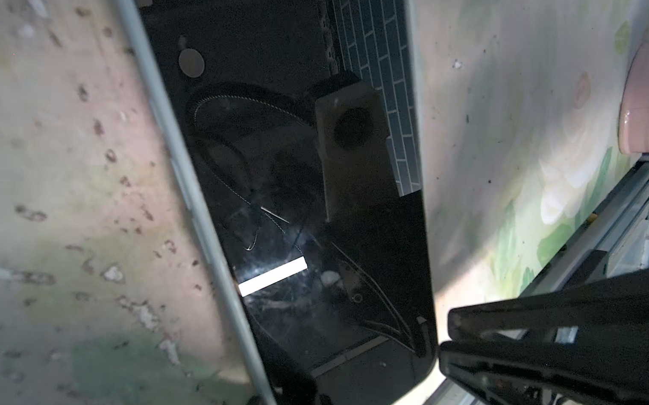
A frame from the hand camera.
The real-world distance between the spot at (438, 389) and the spot at (145, 52) is approximately 19.3cm.
Taking the spot at (438, 389) as the reference, the spot at (620, 252) is farther away by 19.1cm.
The spot at (314, 335) sits 9.4cm from the camera.
The camera sees the spot at (244, 315) at a depth of 7.9cm.
